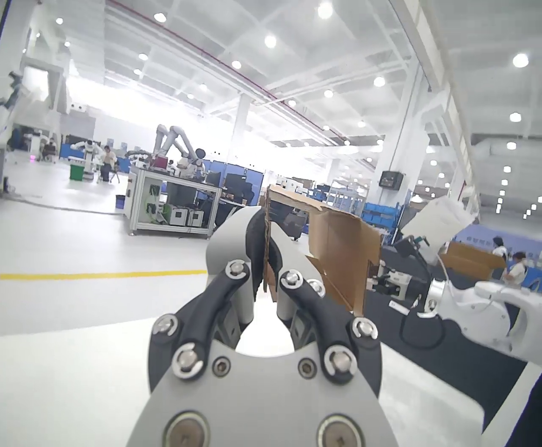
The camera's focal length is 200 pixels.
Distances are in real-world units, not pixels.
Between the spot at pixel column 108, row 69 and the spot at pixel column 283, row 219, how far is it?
8.12 metres
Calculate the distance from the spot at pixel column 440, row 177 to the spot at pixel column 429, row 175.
0.36 metres
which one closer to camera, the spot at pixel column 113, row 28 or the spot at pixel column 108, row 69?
the spot at pixel column 113, row 28
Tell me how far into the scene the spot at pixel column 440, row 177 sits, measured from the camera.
6.74 metres
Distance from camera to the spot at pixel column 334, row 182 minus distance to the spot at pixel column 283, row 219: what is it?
3.55 metres
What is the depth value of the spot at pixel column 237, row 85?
6.86 metres
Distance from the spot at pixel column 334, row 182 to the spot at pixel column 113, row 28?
8.89 metres
